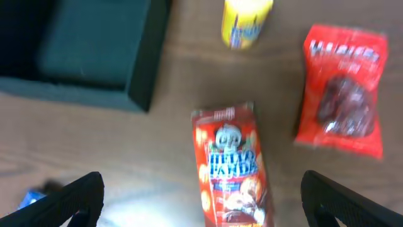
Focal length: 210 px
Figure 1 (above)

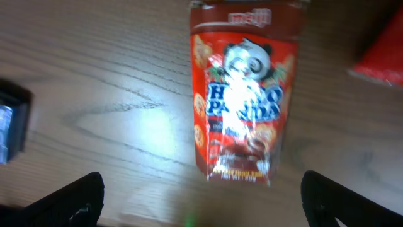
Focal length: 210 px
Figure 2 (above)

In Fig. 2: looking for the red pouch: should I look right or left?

Right.

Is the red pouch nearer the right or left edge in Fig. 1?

Right.

